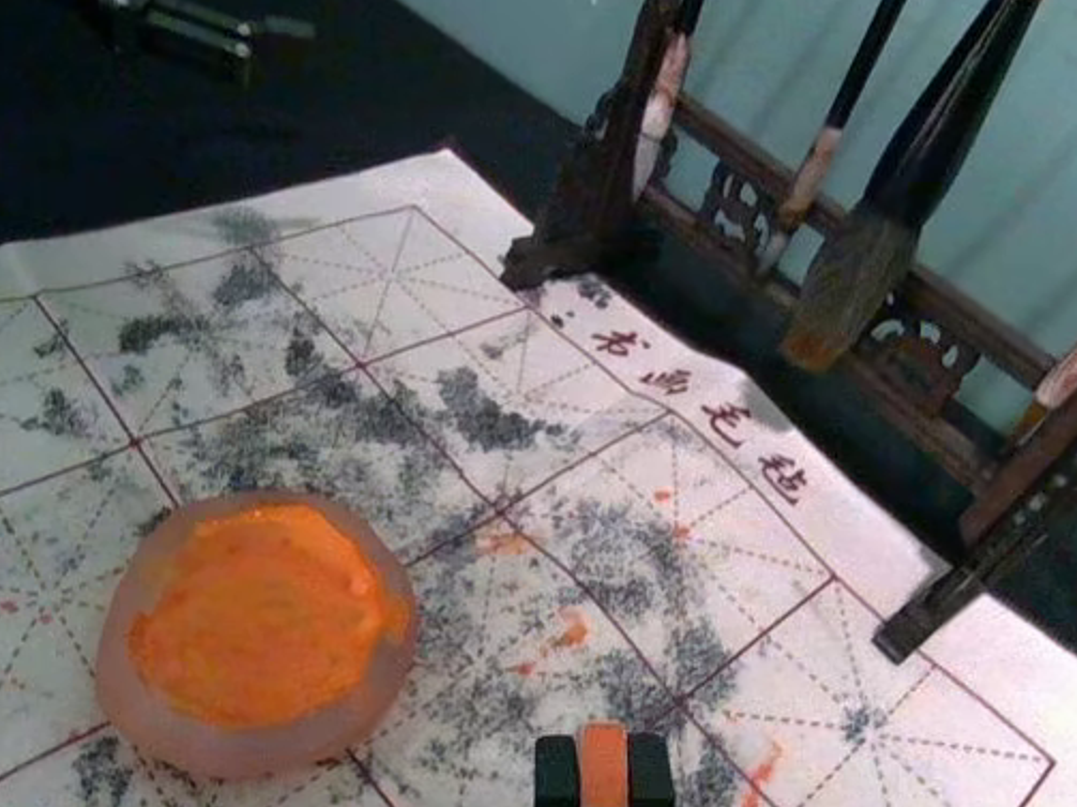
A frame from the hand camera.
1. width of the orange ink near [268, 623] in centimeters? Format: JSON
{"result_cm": 7.6}
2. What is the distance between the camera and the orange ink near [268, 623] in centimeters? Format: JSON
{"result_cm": 26.3}
